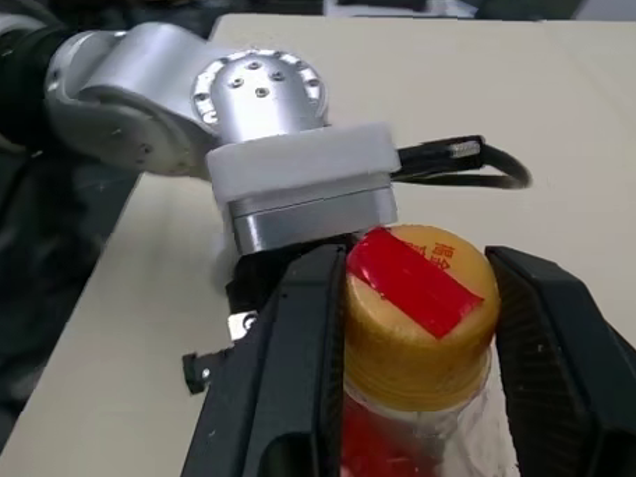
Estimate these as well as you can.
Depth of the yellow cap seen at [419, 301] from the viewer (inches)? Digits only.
3.4
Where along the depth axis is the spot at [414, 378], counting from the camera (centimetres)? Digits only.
8.7
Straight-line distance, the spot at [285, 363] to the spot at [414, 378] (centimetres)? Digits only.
2.8
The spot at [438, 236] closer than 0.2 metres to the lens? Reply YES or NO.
YES
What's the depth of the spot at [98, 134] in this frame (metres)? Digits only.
0.250
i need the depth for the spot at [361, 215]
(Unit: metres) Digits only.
0.152
